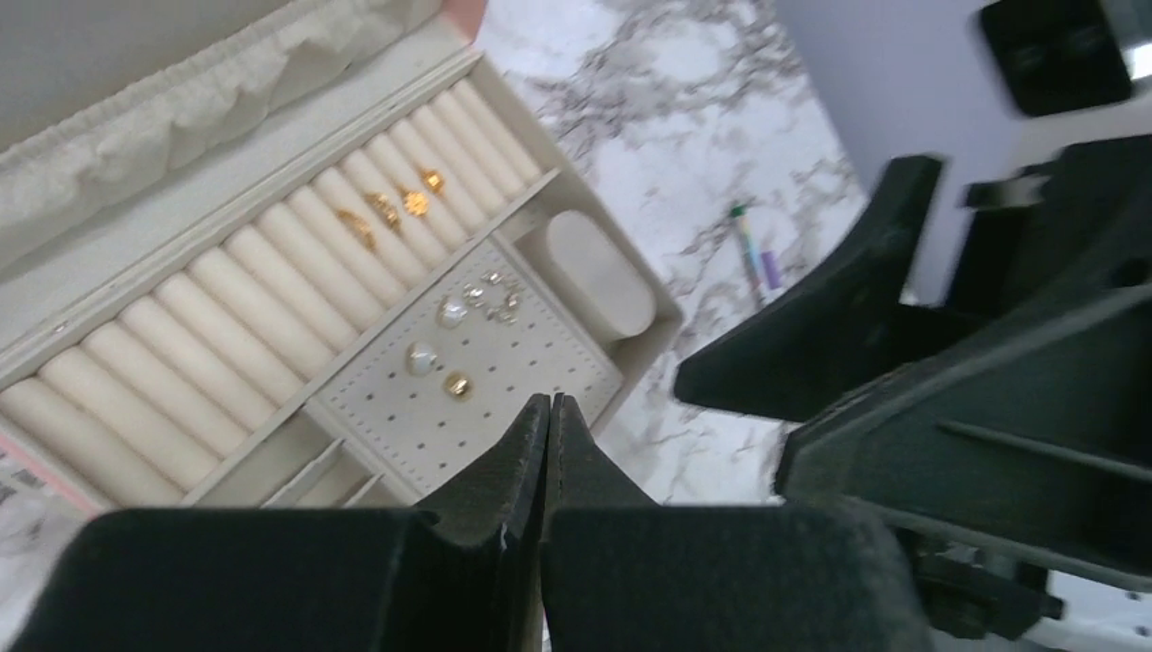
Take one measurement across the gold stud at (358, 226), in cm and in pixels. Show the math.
Actual size ≈ 1.9 cm
Opposite edges: (343, 209), (375, 244)
Size in pixels = √((375 − 343)² + (244 − 209)²) = 47 px
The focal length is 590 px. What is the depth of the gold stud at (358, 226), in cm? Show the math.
Distance from the camera = focal length × actual size / size in pixels = 590 × 1.9 / 47 = 23.9 cm
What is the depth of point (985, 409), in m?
0.12
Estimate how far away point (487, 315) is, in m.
0.26
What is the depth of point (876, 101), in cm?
55.6
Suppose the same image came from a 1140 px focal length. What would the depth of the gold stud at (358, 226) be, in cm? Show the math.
Distance from the camera = focal length × actual size / size in pixels = 1140 × 1.9 / 47 = 46.1 cm
